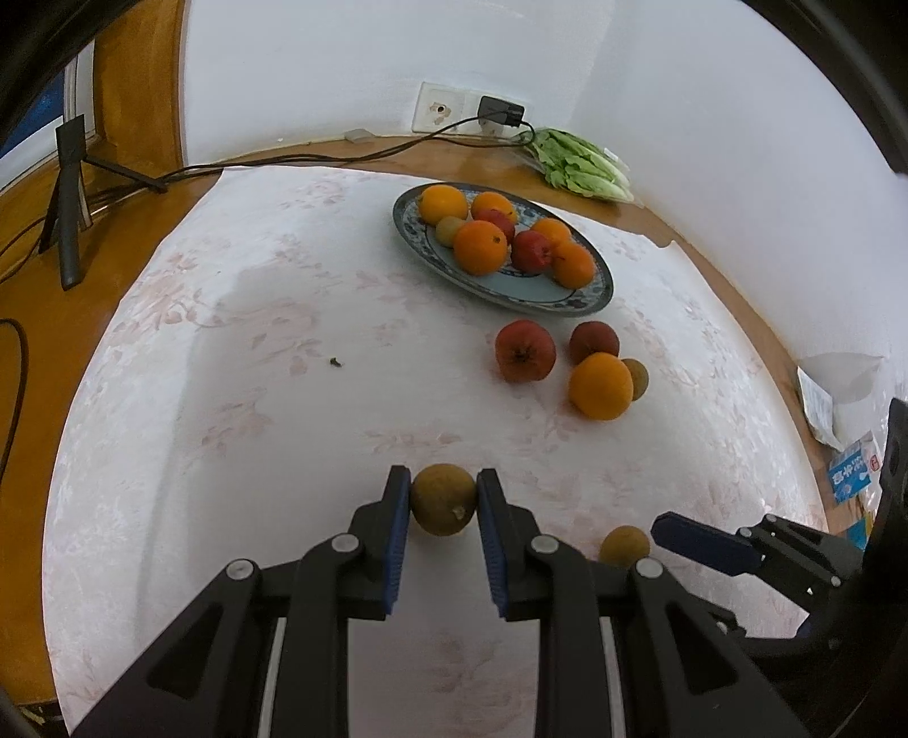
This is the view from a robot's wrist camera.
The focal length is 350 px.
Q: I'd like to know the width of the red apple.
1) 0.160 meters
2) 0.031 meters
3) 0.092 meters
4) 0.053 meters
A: 2
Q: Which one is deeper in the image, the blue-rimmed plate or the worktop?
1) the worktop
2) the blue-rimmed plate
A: 2
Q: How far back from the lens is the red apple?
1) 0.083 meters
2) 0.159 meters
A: 2
